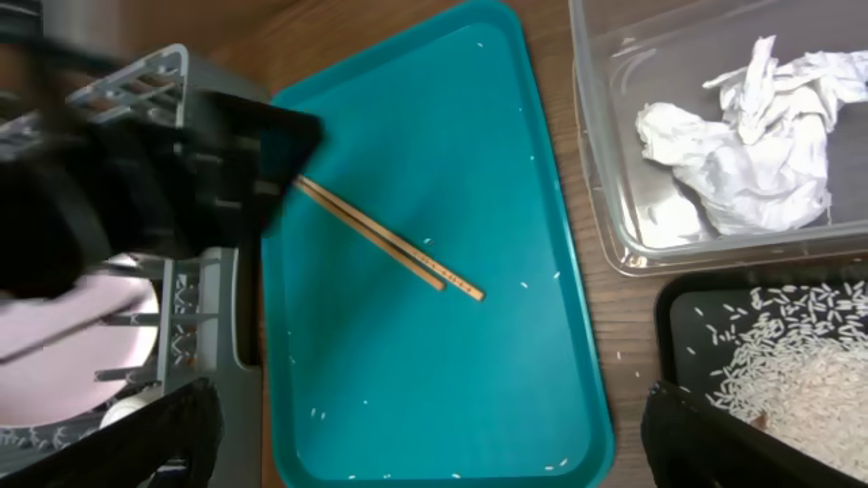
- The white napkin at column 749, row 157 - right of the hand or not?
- Yes.
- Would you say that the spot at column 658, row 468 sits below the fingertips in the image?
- Yes.
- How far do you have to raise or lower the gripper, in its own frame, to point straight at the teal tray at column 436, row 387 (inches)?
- 7.5 in down.
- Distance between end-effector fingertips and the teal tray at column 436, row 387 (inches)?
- Approx. 11.1 in.
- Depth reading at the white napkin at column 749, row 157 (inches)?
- Approx. 10.2 in.
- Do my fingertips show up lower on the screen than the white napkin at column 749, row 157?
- Yes.
